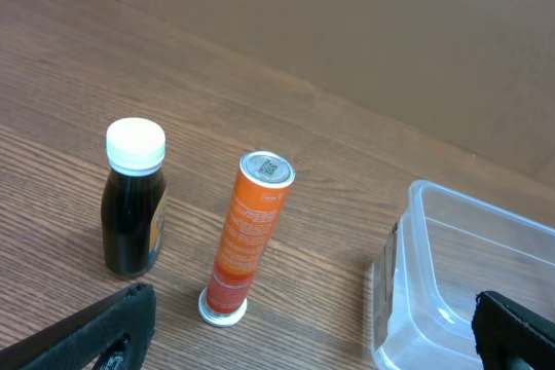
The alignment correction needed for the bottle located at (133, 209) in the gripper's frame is 4.1 inches left and 1.0 inches down.
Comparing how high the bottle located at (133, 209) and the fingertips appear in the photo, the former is higher.
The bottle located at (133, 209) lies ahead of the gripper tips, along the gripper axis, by 3.8 inches.
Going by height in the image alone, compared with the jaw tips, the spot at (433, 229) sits higher.
